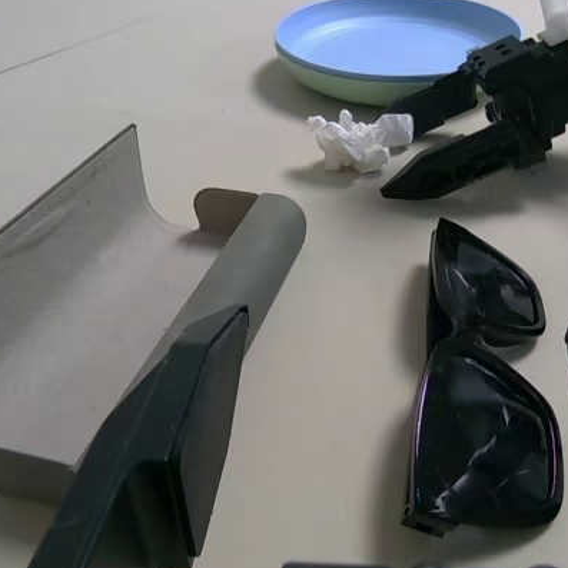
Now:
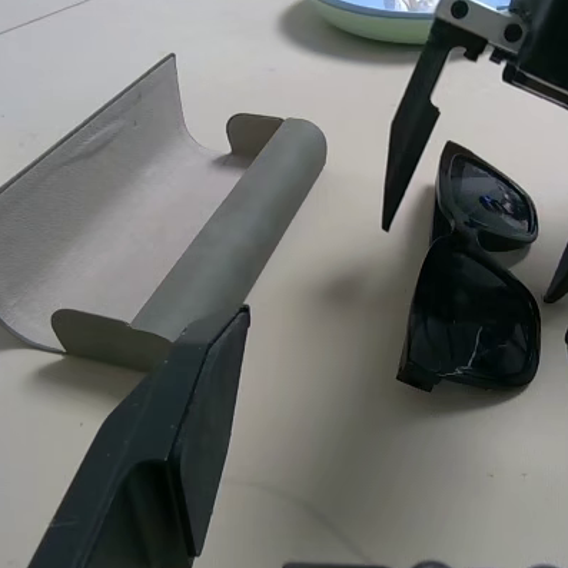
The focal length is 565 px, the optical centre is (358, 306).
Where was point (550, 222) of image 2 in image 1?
[555, 308]
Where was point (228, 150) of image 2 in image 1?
[196, 226]
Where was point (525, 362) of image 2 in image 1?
[548, 493]
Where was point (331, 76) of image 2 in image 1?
[307, 142]
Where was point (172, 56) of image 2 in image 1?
[132, 127]
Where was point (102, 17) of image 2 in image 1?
[60, 76]
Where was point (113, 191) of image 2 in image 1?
[62, 280]
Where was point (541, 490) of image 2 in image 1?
out of view
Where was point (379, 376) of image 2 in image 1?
[379, 514]
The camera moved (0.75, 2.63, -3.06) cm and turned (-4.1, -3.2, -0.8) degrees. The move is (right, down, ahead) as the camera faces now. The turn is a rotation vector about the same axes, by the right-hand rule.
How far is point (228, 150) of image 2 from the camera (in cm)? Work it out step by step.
In image 1: (196, 226)
Lens distortion: small
With the camera's turn undone = (196, 226) rotated by (4.1, 3.2, 0.8) degrees = (229, 184)
Disparity in y = 184 - 150 = 34 px
Pixels from centre = 184 - 306 = -122 px
Depth = (focal length * move down - pixels from centre * move ahead) / disparity = (565 * 2.63 - (-122) * (-3.06)) / 34 = (1485.95 - 373.32) / 34 = 1112.63 / 34 = 32.7 cm
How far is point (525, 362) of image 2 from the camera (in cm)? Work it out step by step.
In image 1: (548, 493)
Lens distortion: small
With the camera's turn undone = (548, 493) rotated by (4.1, 3.2, 0.8) degrees = (577, 455)
Disparity in y = 455 - 362 = 93 px
Pixels from centre = 455 - 306 = 149 px
Depth = (focal length * move down - pixels from centre * move ahead) / disparity = (565 * 2.63 - 149 * (-3.06)) / 93 = (1485.95 - (-455.94)) / 93 = 1941.89 / 93 = 20.9 cm
